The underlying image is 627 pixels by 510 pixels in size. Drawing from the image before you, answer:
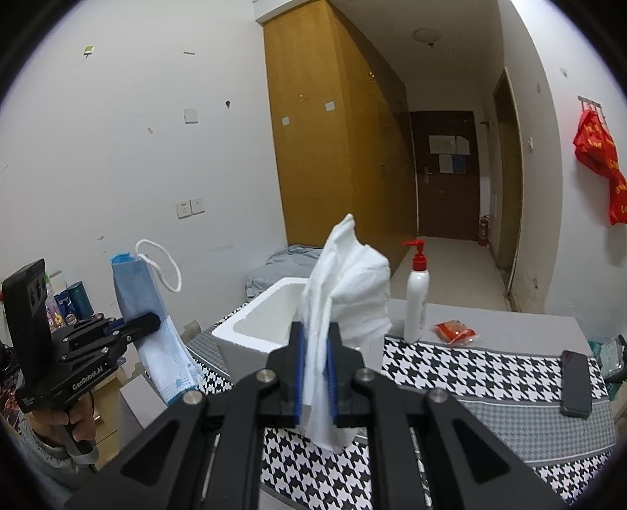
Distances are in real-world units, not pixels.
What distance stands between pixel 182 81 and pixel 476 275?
119.67 inches

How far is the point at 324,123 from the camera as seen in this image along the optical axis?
134.0cm

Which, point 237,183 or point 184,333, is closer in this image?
point 184,333

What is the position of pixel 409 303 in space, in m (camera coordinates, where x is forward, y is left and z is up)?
(0.403, -0.171, -0.066)

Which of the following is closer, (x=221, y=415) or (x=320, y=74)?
(x=221, y=415)

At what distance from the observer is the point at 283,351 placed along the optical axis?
9.4 cm

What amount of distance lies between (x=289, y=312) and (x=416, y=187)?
371.8cm

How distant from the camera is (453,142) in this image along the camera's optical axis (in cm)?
280.9

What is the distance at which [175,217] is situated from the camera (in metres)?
1.07

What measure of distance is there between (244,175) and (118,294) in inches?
56.27

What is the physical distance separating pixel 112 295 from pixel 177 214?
53.4cm

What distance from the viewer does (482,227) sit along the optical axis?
2893mm

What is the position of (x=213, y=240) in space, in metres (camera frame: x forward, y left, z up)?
(1.291, 0.578, 0.151)

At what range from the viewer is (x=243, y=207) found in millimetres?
1450

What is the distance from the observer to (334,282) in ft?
0.41

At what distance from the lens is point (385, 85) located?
195.4cm

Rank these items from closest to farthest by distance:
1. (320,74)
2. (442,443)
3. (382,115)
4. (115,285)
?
1. (442,443)
2. (115,285)
3. (320,74)
4. (382,115)
